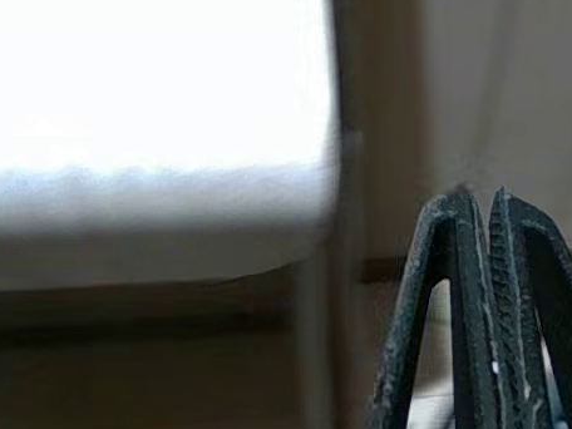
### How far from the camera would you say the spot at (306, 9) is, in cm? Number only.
27.4

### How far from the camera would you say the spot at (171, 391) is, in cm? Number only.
93.7

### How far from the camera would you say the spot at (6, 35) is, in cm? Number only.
26.9

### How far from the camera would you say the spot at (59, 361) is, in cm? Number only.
95.4

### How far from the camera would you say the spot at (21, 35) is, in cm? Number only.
26.9

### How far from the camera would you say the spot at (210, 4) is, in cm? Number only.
27.6

